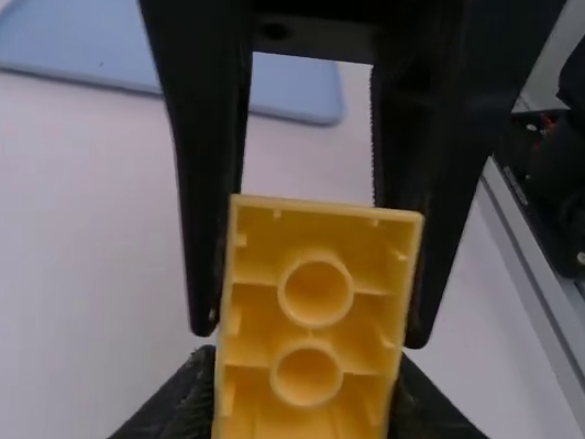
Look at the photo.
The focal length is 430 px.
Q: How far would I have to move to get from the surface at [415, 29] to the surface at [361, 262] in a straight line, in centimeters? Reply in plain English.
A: approx 5.6 centimeters
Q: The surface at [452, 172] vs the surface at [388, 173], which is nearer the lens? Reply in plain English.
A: the surface at [452, 172]
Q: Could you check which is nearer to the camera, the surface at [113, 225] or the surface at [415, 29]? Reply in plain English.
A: The surface at [415, 29] is nearer the lens.
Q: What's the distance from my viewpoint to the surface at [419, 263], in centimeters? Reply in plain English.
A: Depth: 7.5 centimeters.
